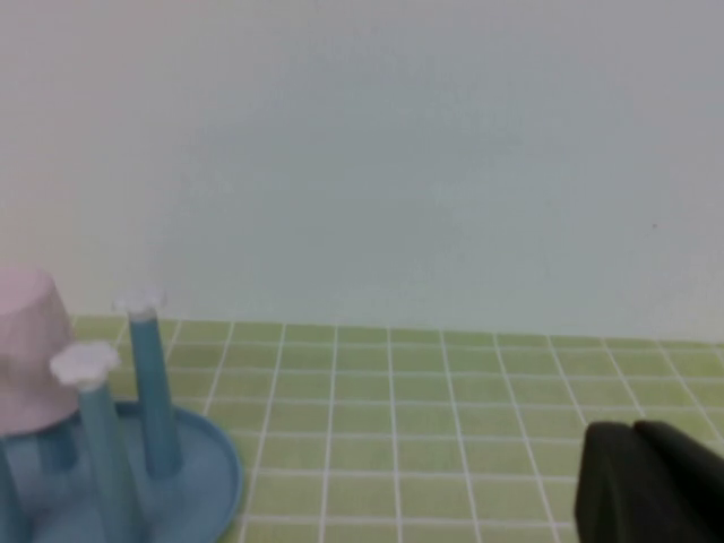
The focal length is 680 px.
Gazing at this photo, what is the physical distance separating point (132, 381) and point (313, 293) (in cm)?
17.6

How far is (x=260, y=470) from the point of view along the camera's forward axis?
48.0 centimetres

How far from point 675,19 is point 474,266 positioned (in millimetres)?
245

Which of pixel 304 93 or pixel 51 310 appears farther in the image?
pixel 304 93

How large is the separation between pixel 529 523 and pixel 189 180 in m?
0.38

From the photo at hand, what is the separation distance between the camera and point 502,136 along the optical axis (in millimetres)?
554

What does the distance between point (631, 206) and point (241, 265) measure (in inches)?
13.50

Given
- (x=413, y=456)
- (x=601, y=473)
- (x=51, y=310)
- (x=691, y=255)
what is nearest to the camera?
(x=601, y=473)

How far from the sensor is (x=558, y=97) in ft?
1.76

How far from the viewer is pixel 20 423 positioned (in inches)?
15.92

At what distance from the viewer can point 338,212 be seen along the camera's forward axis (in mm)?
594

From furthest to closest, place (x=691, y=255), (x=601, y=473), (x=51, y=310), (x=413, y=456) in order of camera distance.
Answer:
(x=691, y=255) > (x=413, y=456) > (x=51, y=310) > (x=601, y=473)

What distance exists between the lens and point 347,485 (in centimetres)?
46.9

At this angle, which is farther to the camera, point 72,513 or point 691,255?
point 691,255

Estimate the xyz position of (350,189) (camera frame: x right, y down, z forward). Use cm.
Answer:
(-0.3, -7.8, 58.2)

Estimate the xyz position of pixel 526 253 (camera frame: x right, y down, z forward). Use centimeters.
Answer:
(15.3, -2.4, 60.5)

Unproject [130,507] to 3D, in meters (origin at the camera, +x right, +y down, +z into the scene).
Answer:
(-0.128, 0.131, 0.398)

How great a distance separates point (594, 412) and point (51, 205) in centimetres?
48.9

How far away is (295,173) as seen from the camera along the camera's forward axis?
577mm

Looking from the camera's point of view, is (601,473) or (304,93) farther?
(304,93)

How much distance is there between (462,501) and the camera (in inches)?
18.06

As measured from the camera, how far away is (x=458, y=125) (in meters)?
0.55

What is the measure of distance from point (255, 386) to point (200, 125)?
21.9 cm
